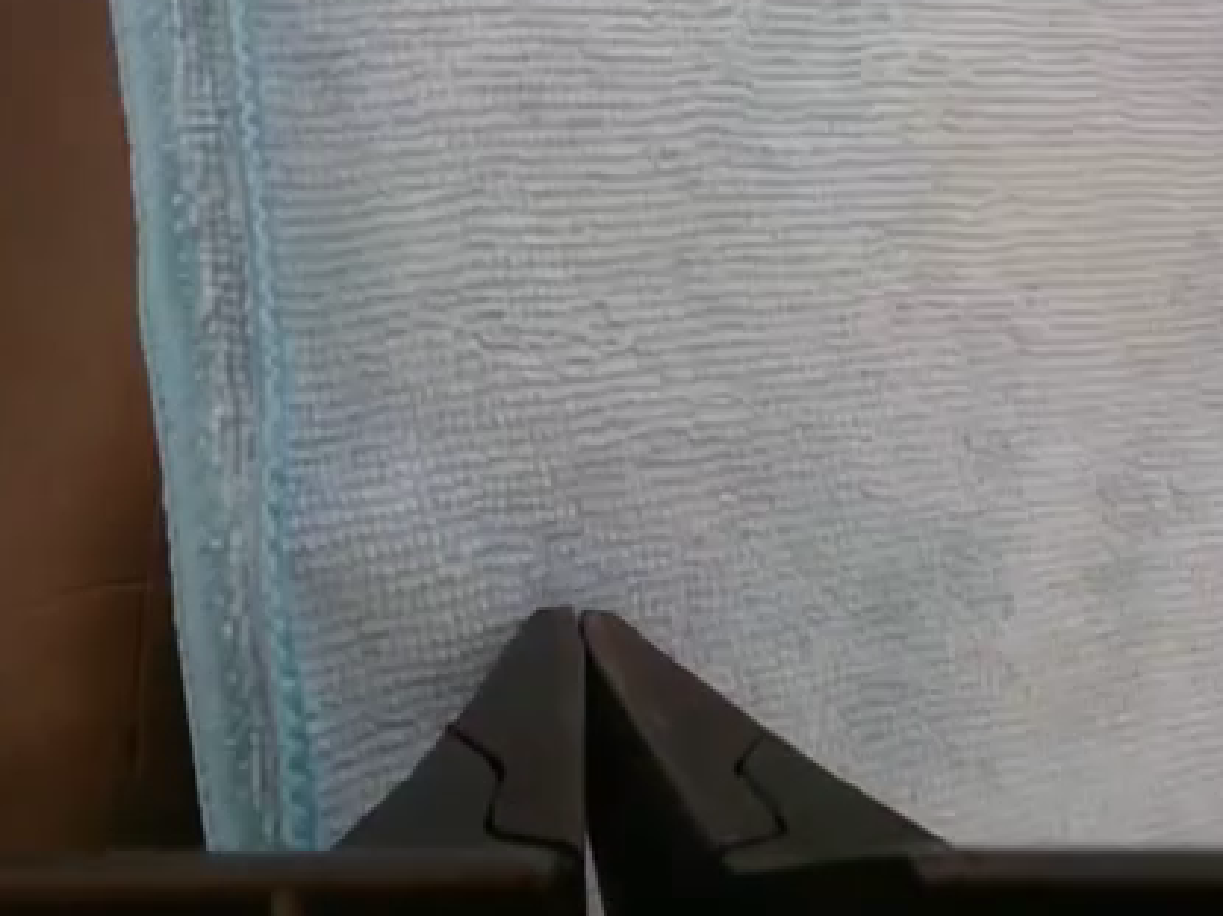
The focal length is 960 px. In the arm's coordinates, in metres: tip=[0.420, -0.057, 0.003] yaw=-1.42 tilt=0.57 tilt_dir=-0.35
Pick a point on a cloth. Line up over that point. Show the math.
Cloth: at (794, 304)
Going straight down, the gripper lands at: (575, 661)
Error right in the image ≈ 0.030 m
Error up in the image ≈ 0.045 m
Image right, in the arm's axes = (cos(yaw), sin(yaw)) = (cos(-1.42), sin(-1.42)) = (0.150, -0.989)
Image up, in the arm's axes = (-sin(yaw), cos(yaw)) = (0.989, 0.150)
Move = error right × image right + error up × image up = 0.030 × (0.150, -0.989) + 0.045 × (0.989, 0.150) = (0.049, -0.023) m
New position = tip + move = (0.420, -0.057) + (0.049, -0.023) = (0.469, -0.080) m
Distance to move = √(0.049² + (-0.023)²) = 0.054 m
Lined up before moving (within 0.02 m)? 0.054 ≥ 0.02, so no
